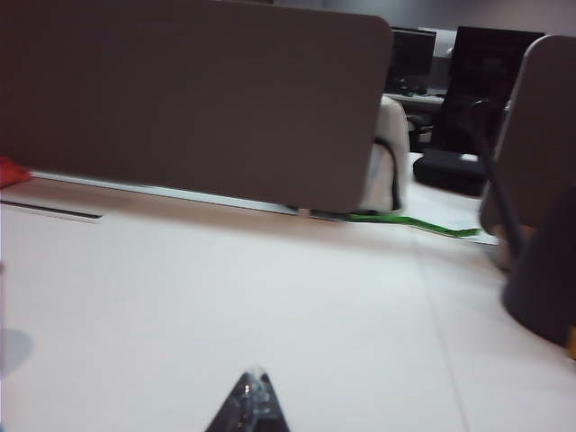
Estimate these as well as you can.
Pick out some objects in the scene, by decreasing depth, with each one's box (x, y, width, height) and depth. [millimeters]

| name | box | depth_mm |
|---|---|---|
| black computer monitor | [386, 27, 50, 64] | 3522 |
| black office chair | [413, 27, 131, 169] | 2749 |
| black computer monitor | [450, 26, 94, 55] | 2703 |
| white bag | [357, 96, 53, 116] | 775 |
| green strap | [348, 213, 133, 25] | 767 |
| red object | [0, 157, 31, 31] | 753 |
| gray desk divider panel | [0, 0, 392, 212] | 672 |
| gray desk divider panel | [481, 36, 95, 194] | 637 |

